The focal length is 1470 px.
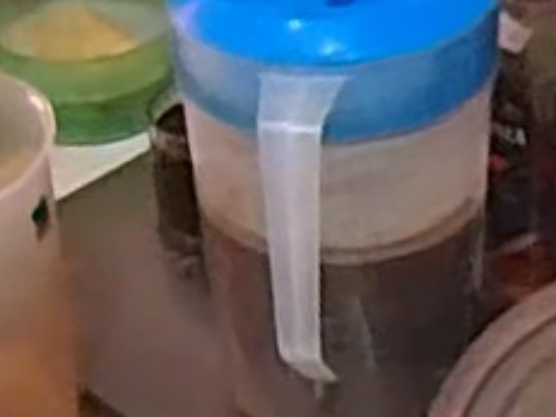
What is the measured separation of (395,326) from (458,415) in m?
0.18

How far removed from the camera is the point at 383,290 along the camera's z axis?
29.95 inches

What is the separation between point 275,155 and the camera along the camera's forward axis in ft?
2.04

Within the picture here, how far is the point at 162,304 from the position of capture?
98.3 cm

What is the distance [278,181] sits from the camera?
62.8 cm

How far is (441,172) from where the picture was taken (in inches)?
28.31

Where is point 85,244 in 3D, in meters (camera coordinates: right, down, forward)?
(-0.125, 0.024, 0.949)

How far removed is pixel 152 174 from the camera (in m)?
0.97

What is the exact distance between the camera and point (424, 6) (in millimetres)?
691

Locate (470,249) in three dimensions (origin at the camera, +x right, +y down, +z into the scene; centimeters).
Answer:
(9.9, 2.1, 76.9)

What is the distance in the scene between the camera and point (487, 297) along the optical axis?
77.7 centimetres

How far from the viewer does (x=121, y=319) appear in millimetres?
968

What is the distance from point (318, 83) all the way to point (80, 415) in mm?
299

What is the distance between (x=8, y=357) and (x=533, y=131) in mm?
319

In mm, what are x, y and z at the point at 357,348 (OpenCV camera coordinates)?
(41, 72, 765)
